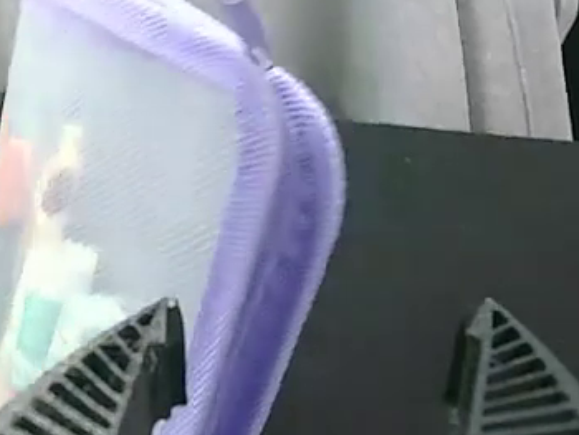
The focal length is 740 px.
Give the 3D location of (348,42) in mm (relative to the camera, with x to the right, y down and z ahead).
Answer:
(48, -144, 610)

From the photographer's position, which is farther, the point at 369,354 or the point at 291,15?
the point at 291,15

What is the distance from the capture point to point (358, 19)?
598mm

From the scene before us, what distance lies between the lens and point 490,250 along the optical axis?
0.37 meters

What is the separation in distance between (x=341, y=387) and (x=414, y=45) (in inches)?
13.99

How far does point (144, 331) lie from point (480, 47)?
532 millimetres

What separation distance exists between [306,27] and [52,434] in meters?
0.55

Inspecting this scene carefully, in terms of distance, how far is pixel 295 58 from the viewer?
62.9cm

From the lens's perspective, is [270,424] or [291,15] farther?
[291,15]

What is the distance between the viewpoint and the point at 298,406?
0.31 m

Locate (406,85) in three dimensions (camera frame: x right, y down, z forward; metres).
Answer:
(0.094, -0.107, 0.603)

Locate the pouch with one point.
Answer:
(114, 181)

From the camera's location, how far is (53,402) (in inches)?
4.07

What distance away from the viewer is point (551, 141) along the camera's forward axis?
44.0cm

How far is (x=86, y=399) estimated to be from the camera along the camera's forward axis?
0.10 metres

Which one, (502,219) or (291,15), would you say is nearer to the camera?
(502,219)

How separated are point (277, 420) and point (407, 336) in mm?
70

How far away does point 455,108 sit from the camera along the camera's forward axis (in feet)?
1.97
